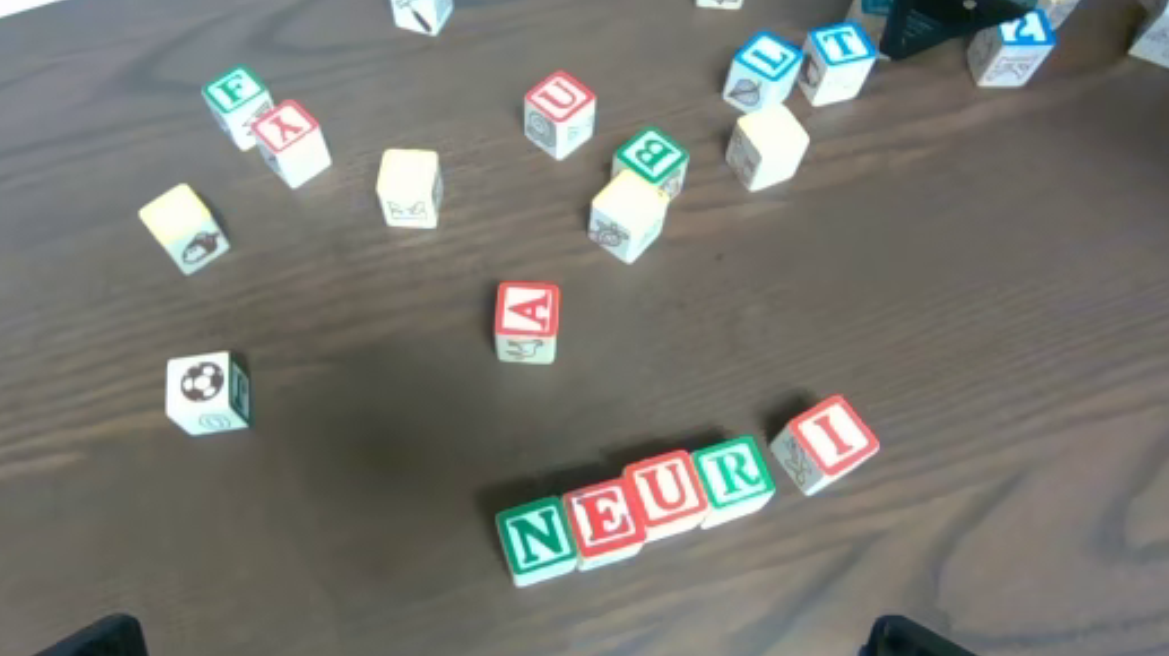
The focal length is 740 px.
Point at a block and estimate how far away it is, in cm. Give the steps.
Location: (824, 444)
Endpoints: (787, 469), (860, 419)
Apparent span = sqrt((860 - 787)^2 + (469 - 419)^2) = 88 px
Real span: about 3.9 cm
Depth = focal length * real span / apparent span = 740 * 3.9 / 88 = 32.8 cm
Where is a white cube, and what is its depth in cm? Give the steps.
Location: (769, 141)
Endpoints: (744, 115), (788, 178)
Apparent span = sqrt((788 - 744)^2 + (178 - 115)^2) = 77 px
Real span: about 4.3 cm
Depth = focal length * real span / apparent span = 740 * 4.3 / 77 = 41.3 cm
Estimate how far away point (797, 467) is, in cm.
33.9
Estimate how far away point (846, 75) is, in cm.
42.1
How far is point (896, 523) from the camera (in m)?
0.340
